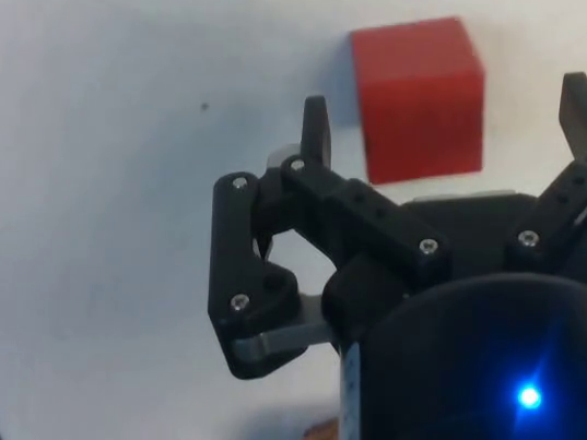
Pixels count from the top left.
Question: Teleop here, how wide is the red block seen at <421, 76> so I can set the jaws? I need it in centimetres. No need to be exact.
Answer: 5 centimetres.

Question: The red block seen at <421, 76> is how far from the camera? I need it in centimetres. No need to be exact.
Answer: 24 centimetres.

